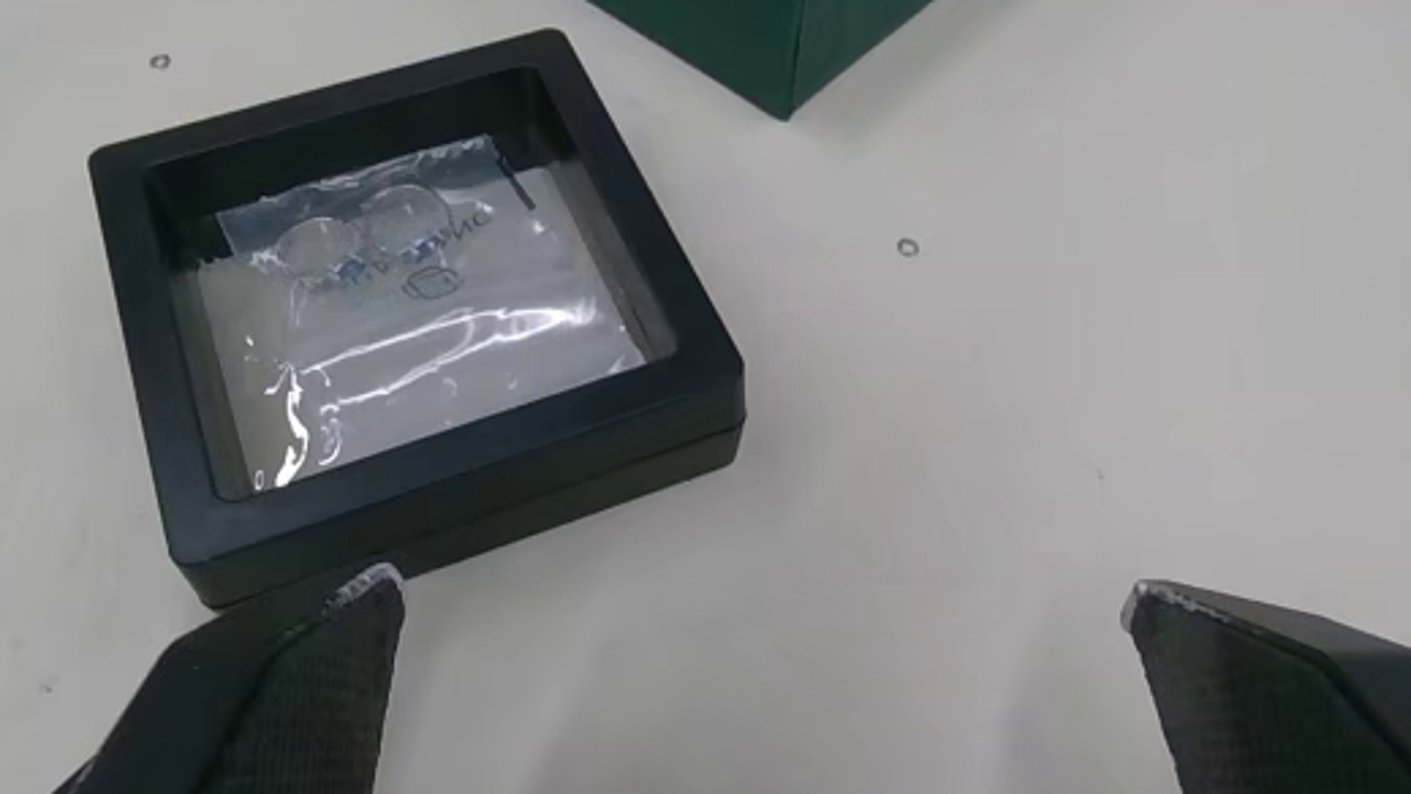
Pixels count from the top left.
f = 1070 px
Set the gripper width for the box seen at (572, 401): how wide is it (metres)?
0.068 m.
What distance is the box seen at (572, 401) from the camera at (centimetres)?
12.5 cm.
